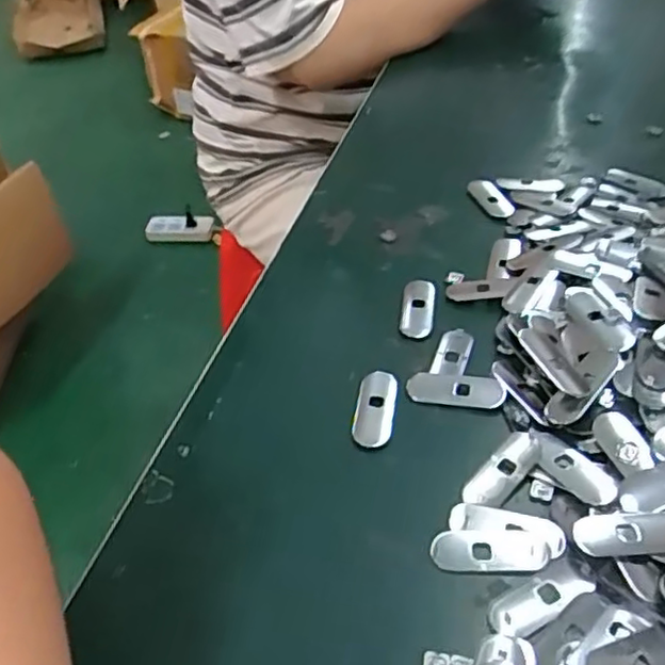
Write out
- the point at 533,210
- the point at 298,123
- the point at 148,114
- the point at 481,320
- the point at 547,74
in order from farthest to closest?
the point at 148,114
the point at 298,123
the point at 547,74
the point at 533,210
the point at 481,320

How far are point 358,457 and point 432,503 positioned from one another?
0.147 ft

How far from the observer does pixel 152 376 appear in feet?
4.985

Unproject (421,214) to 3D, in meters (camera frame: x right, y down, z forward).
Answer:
(0.063, -0.084, 0.500)

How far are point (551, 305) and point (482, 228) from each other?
9.5 centimetres

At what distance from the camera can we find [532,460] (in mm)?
336

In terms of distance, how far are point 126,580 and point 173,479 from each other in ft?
0.177

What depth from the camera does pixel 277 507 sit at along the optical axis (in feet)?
1.094

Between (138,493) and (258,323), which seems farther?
(258,323)

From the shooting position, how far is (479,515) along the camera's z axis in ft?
1.053

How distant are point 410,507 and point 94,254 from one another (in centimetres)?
147.5

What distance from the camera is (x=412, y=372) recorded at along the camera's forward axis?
386 mm

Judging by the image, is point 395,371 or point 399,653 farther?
point 395,371

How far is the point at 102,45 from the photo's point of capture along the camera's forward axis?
248.9cm

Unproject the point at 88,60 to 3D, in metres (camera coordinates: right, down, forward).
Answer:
(-0.835, -0.934, 2.406)

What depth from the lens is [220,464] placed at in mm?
354

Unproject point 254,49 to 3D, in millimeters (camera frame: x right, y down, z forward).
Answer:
(-82, -298, 739)

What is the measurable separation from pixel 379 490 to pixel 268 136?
0.629 metres

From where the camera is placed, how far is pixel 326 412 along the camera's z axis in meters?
0.375

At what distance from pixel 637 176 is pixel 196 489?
39.5cm

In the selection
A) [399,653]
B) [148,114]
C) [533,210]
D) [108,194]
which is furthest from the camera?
[148,114]

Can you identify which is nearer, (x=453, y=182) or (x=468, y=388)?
(x=468, y=388)

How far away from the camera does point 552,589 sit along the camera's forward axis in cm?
29.3
